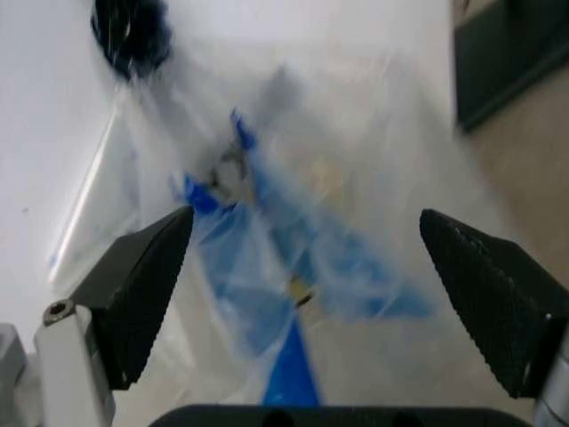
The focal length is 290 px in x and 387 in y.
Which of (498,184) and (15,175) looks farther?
(498,184)

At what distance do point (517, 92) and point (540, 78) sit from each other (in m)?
0.08

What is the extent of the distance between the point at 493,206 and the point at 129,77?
876mm

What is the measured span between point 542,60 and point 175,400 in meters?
1.30

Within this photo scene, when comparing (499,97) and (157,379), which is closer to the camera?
(157,379)

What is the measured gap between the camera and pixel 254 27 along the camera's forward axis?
34.3 cm

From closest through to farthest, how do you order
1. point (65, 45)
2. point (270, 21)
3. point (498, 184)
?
point (65, 45) < point (270, 21) < point (498, 184)

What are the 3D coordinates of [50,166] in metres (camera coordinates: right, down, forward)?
(-0.203, -0.032, 0.246)

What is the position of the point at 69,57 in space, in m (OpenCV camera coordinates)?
(-0.180, -0.100, 0.239)

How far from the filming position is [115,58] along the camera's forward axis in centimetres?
24.3

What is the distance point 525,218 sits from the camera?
71.4 cm

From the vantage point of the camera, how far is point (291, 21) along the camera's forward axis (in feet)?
1.22

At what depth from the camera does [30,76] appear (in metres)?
0.23

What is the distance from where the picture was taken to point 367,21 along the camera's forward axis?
46.0 cm

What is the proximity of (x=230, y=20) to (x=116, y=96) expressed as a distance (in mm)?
140

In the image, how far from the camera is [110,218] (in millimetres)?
276

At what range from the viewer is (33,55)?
22.7 centimetres

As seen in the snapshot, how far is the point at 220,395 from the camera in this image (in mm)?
345

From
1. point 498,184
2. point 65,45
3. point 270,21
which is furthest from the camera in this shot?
point 498,184

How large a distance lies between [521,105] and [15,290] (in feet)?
4.21

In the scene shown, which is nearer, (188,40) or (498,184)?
(188,40)

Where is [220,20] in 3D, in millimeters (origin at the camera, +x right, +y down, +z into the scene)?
(-70, -162, 316)
